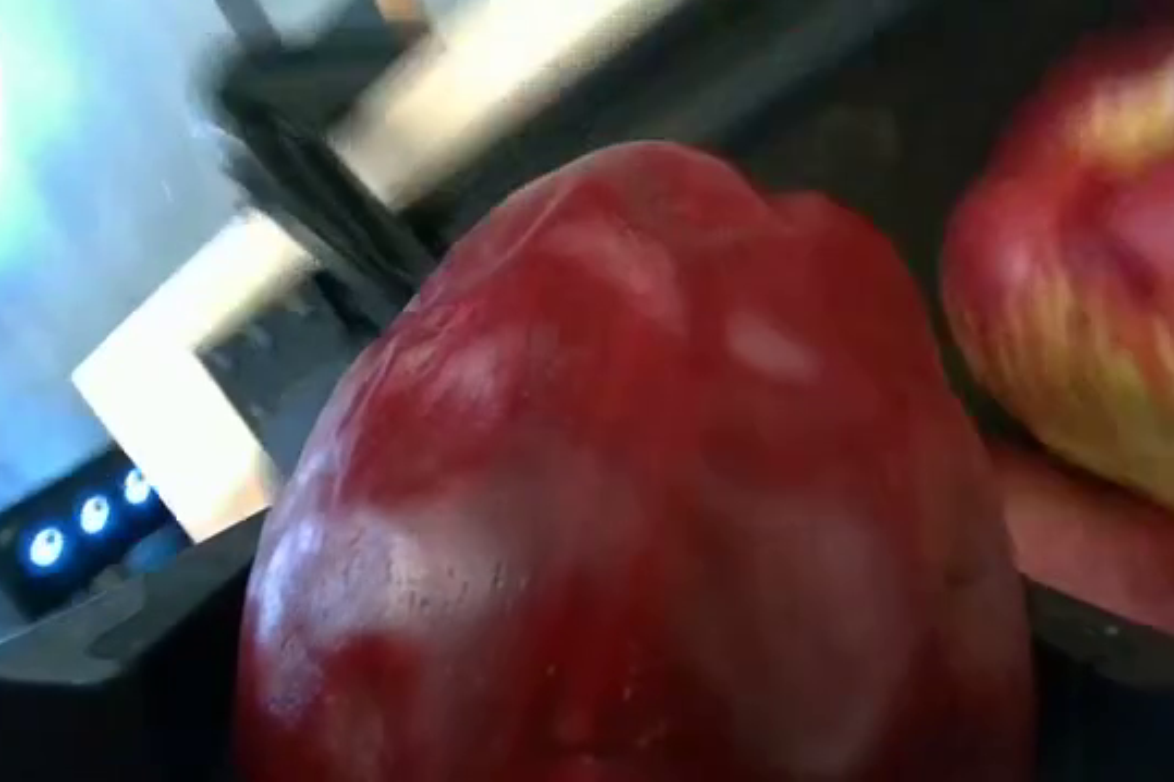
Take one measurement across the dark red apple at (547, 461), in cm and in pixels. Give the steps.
Physical span ≈ 6.6 cm
Opposite edges: (301, 461), (987, 461)
Span in the image = 987 - 301 = 686 px
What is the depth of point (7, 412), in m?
1.938
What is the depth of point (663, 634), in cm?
5.3
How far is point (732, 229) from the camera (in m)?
0.069
